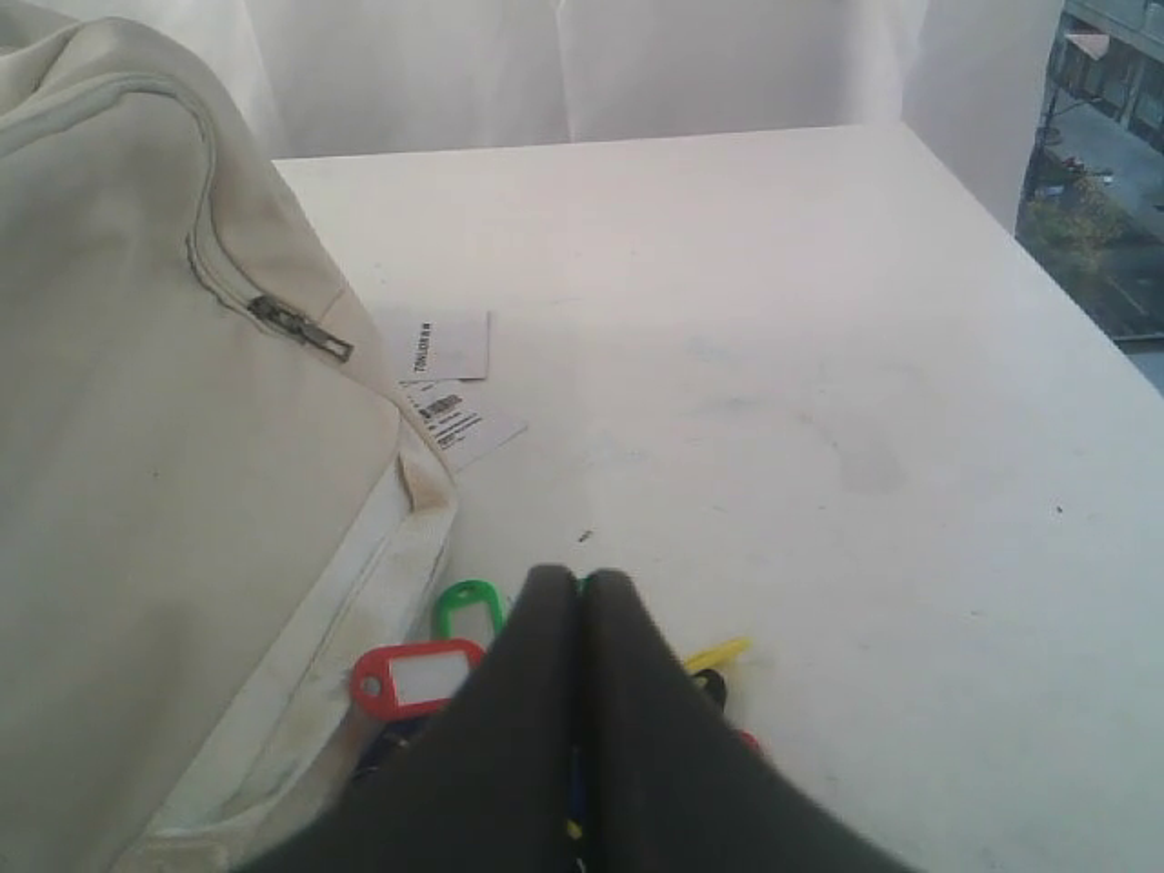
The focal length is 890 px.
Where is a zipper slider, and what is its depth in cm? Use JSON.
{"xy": [264, 308], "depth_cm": 35.5}
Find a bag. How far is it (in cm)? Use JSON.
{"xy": [228, 486], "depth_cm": 29.1}
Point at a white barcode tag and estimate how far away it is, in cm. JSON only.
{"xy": [466, 426], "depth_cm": 42.2}
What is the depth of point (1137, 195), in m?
2.047
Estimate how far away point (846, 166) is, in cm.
64.3
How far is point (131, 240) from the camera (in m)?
0.267
